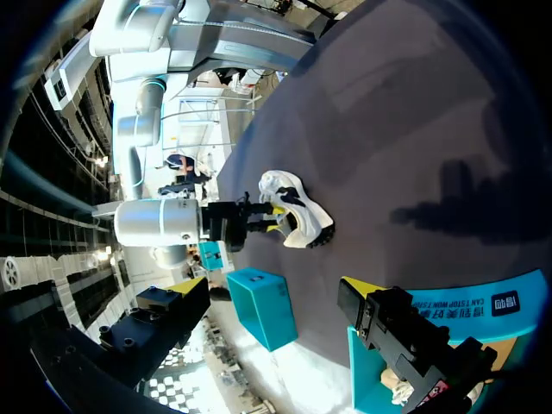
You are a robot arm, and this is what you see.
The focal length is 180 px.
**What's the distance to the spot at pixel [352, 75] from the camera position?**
11.4 in from the camera.

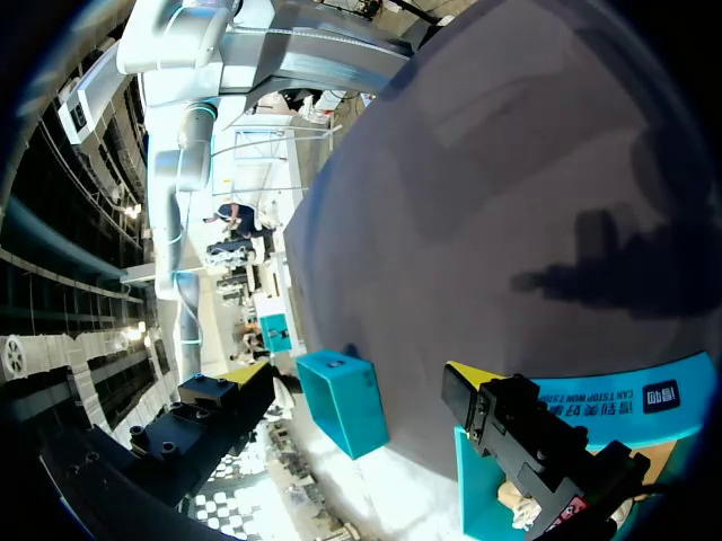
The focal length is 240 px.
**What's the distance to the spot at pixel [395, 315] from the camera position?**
21.1 in from the camera.

